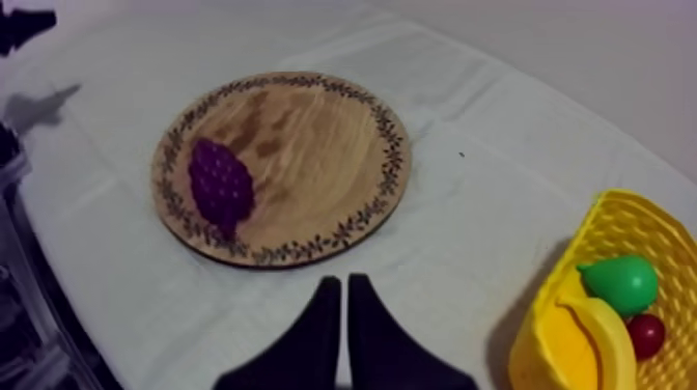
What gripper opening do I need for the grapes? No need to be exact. Roughly 0.06 metres.
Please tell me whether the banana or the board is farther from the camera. I think the board.
